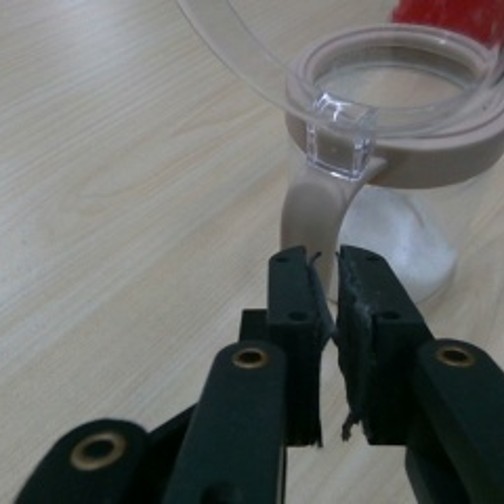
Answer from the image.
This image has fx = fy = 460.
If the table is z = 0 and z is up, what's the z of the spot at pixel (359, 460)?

0.0 centimeters.

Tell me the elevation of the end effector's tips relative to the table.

8.1 centimeters.

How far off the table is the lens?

17.4 centimeters.

